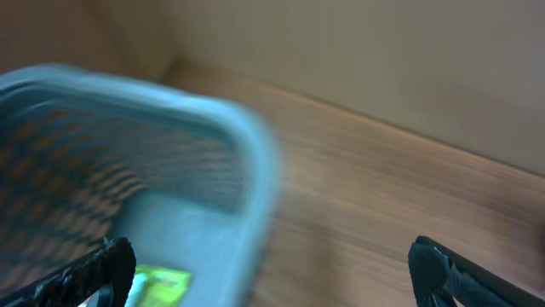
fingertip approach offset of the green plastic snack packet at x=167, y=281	0.204 m.
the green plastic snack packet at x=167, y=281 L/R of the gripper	Left.
